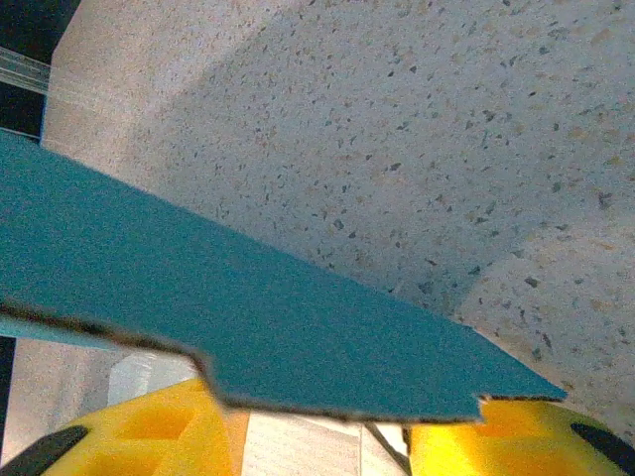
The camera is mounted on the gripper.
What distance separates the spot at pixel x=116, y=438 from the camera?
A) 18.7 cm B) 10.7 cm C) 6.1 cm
C
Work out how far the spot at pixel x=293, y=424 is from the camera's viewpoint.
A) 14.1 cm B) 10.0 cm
A
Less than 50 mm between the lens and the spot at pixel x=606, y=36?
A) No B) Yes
A
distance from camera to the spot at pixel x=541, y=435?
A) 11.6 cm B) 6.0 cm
B
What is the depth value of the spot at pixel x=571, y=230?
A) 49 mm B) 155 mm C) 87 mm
C
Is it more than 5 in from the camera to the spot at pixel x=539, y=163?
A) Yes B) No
B
